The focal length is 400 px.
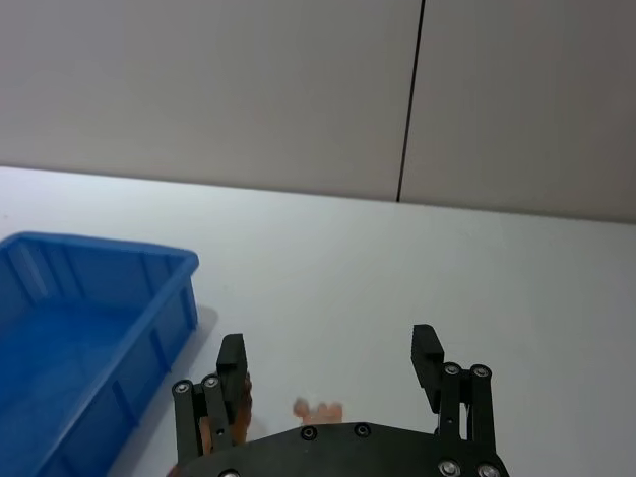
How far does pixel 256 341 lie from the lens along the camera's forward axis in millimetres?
352

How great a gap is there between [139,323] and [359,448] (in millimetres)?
210

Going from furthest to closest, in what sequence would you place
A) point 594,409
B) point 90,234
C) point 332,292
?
point 90,234, point 332,292, point 594,409

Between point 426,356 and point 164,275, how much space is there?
0.259m

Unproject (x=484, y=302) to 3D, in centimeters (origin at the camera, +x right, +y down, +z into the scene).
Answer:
(16.5, 6.4, 39.5)

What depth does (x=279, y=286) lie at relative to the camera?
0.414 m

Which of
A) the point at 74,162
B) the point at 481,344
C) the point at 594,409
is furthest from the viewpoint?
the point at 74,162

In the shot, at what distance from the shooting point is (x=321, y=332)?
36.2 cm

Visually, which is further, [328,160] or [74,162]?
[74,162]

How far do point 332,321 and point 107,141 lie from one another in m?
0.457

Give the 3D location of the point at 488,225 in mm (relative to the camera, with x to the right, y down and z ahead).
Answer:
(219, -16, 514)

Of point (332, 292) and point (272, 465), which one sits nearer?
point (272, 465)

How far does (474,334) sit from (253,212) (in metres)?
0.313

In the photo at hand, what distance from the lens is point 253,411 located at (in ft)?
0.973

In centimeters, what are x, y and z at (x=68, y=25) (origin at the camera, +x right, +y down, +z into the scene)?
(-32.2, -27.5, 51.2)

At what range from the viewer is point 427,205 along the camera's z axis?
56.2 centimetres

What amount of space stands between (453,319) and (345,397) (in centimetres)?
13.5

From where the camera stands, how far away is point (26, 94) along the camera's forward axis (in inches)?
22.66

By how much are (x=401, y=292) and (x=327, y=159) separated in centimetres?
23.2

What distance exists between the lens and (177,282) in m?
0.305

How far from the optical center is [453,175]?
0.532m

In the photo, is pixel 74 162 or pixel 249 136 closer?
pixel 249 136

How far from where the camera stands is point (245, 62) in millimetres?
504
